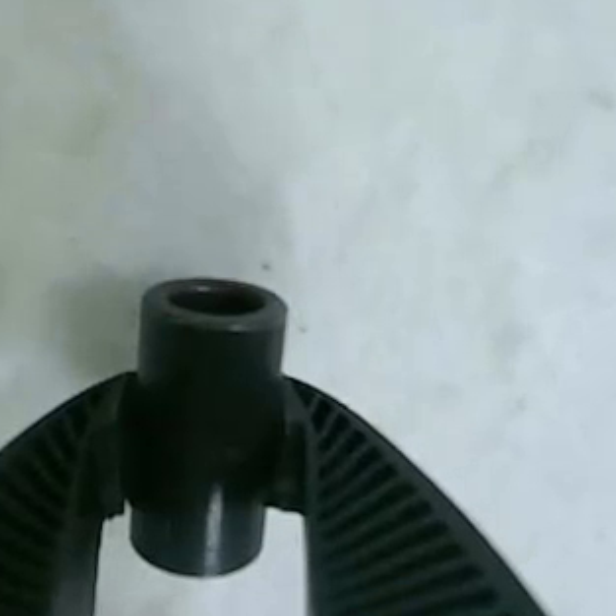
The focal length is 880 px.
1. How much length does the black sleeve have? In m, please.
0.039 meters
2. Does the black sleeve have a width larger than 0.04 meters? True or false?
False
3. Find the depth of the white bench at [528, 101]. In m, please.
0.120 meters
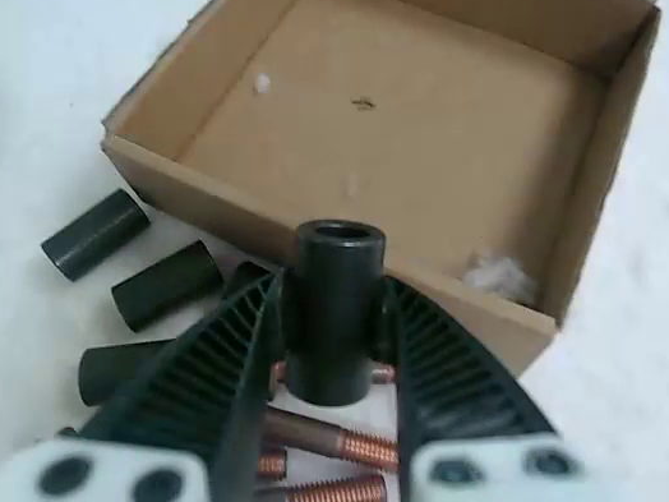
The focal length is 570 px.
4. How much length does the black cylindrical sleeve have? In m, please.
0.042 meters
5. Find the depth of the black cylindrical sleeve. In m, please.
0.119 meters
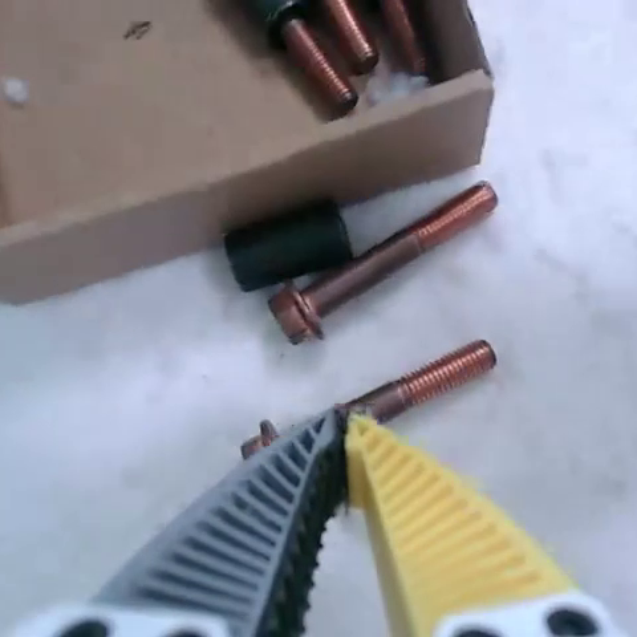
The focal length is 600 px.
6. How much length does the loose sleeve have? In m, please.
0.042 meters
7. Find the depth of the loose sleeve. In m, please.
0.209 meters
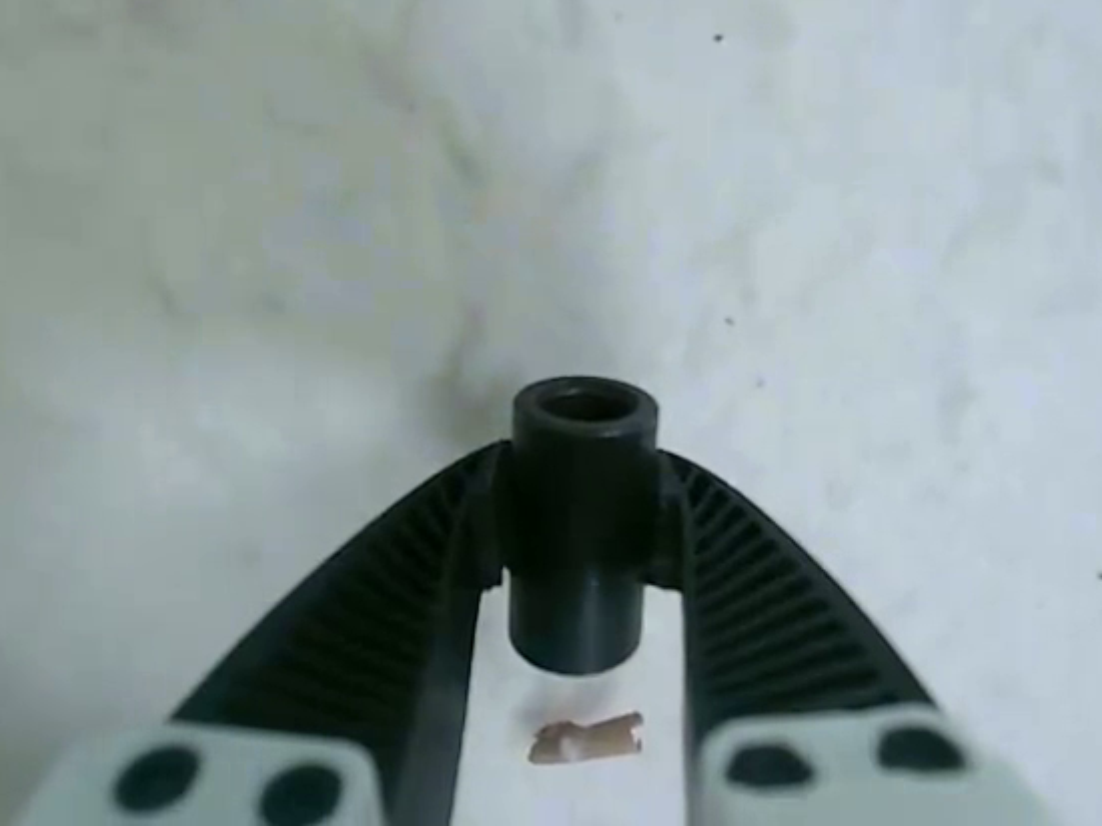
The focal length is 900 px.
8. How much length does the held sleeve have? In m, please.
0.040 meters
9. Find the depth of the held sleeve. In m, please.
0.115 meters
